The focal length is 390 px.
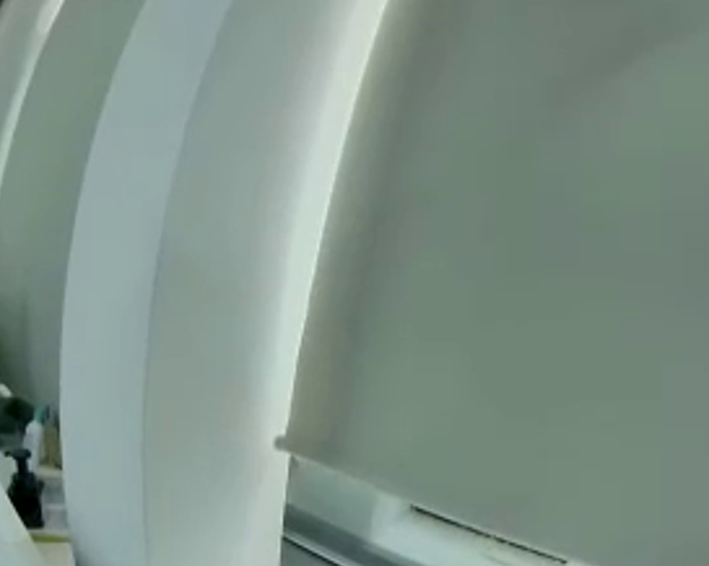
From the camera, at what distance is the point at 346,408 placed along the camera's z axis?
421 mm

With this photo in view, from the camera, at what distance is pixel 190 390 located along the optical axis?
385mm

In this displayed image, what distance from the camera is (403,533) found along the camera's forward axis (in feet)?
2.582

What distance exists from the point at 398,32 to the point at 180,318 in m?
0.402

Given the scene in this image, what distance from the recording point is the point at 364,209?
0.449m

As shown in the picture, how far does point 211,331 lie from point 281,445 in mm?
172

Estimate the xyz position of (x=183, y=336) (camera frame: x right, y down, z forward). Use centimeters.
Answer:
(-16.4, 4.5, 37.7)

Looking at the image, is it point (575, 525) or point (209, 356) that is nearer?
point (575, 525)

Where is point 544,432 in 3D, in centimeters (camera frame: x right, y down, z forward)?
(17.8, 13.7, 32.2)

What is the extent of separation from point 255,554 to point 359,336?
0.342m

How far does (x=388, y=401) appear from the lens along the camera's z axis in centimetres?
39.8

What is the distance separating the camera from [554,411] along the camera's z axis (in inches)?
12.63

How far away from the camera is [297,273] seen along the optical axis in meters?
0.491

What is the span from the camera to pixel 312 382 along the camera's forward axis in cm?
45.0

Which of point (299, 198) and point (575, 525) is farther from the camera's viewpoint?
point (299, 198)

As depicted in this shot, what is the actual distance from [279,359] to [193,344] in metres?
0.120

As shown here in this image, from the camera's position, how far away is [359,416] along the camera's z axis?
41.1cm

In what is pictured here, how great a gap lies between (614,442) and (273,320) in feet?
1.289

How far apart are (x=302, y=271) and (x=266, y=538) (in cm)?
36.7

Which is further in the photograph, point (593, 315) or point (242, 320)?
point (242, 320)

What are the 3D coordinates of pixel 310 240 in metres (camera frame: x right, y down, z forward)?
(-0.053, -0.052, 0.495)
